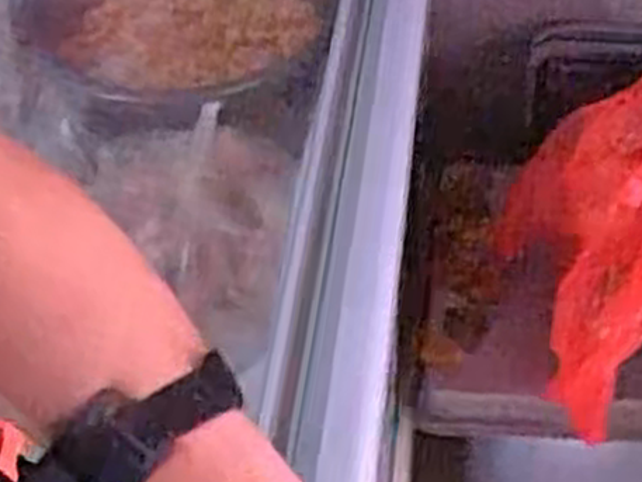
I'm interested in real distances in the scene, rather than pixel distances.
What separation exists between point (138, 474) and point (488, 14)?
1.07 m

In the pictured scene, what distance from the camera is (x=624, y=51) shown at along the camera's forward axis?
1.32 m

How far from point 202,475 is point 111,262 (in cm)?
9.1

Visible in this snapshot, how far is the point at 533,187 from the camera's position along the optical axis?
121.0 centimetres

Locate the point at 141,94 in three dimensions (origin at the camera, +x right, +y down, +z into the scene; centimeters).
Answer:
(-16.8, -13.9, 104.7)

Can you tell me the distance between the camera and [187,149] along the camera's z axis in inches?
40.91

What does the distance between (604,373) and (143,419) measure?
60.1cm

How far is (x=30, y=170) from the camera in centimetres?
45.1

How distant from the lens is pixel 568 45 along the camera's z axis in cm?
135.8

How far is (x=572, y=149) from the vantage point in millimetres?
1154

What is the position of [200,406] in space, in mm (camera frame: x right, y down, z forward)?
(-47, 65, 453)

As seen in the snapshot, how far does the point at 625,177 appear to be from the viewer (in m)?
0.99

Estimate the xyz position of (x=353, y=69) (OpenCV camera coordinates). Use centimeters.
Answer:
(3.8, -20.1, 126.8)

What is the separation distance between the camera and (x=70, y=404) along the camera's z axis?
0.45 metres

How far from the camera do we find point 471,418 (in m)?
1.16
